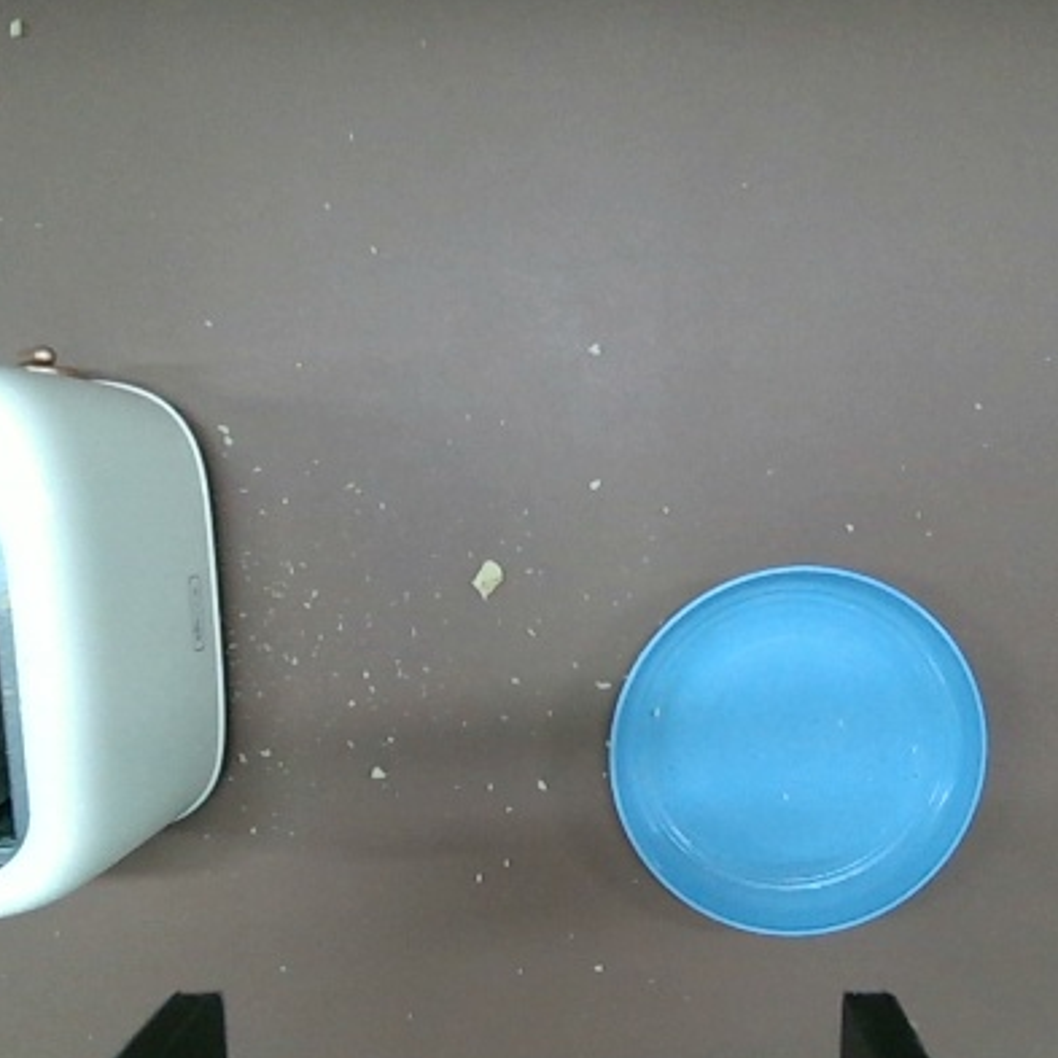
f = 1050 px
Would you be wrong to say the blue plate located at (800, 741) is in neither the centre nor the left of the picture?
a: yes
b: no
b: no
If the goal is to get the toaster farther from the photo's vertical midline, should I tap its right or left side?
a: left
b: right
b: right
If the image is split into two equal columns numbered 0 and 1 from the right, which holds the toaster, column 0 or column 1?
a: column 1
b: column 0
a: column 1
